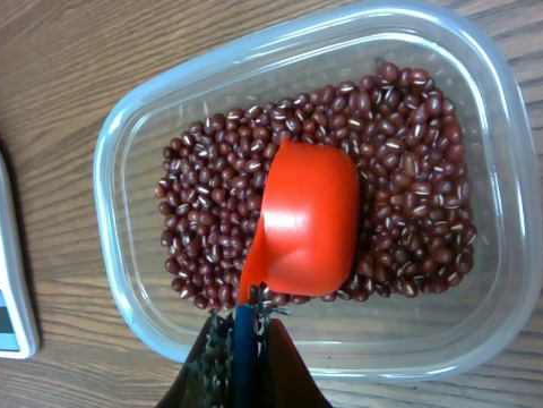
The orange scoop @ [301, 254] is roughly 3.8 centimeters across.
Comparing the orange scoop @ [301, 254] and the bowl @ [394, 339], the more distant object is the bowl.
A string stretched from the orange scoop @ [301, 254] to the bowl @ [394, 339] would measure 8.9 centimeters.
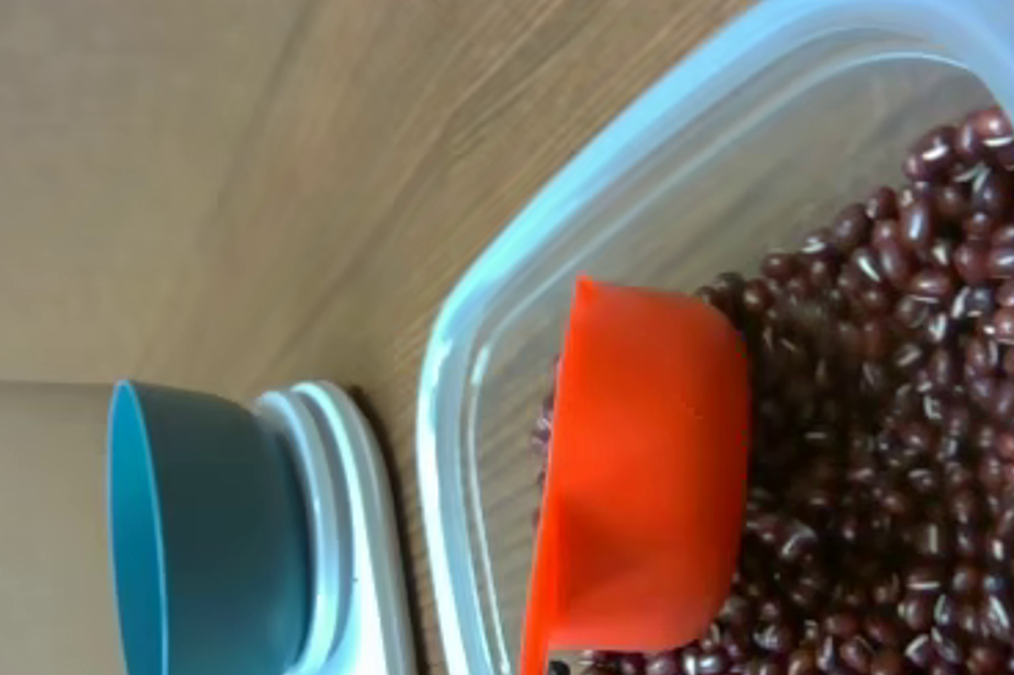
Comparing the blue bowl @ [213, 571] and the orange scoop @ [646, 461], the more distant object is the blue bowl.
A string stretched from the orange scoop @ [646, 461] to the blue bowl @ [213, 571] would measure 27.4 centimeters.
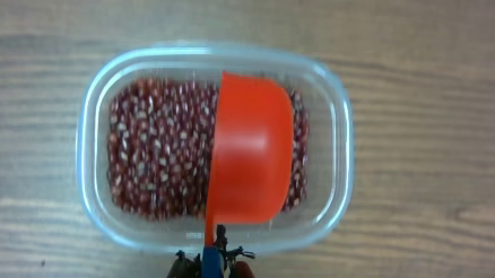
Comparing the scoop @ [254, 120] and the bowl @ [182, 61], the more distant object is the bowl.
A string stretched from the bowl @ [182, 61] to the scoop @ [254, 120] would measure 9.8 centimeters.
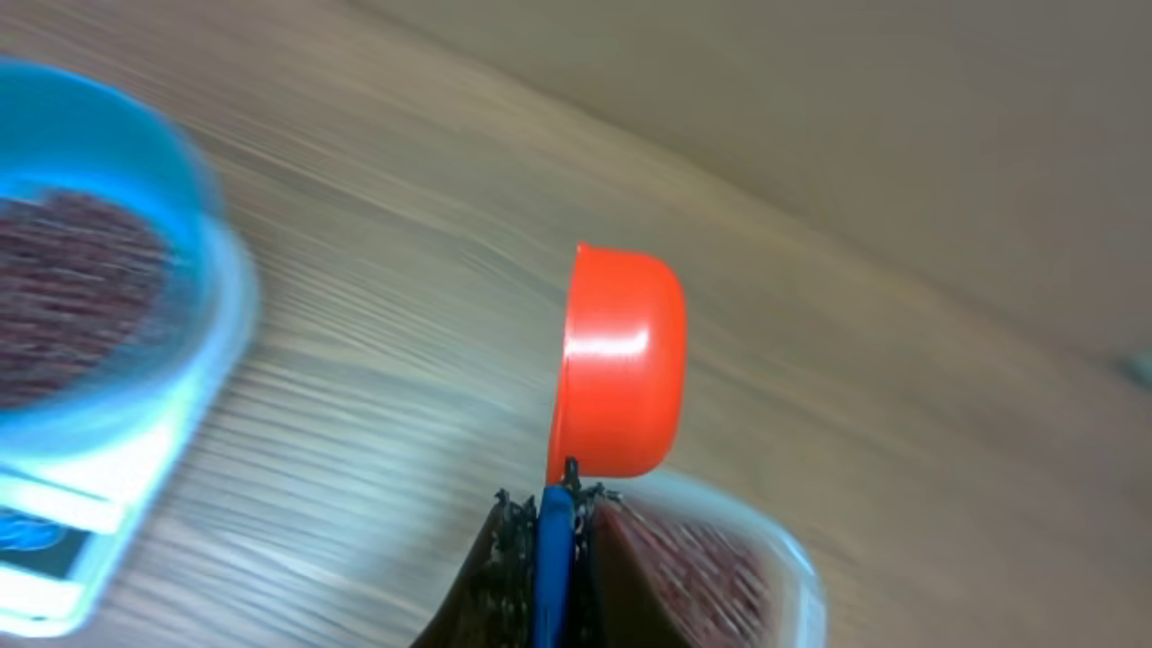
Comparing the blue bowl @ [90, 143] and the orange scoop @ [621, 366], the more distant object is the blue bowl.
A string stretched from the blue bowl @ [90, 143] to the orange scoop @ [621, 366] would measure 31.6 centimeters.
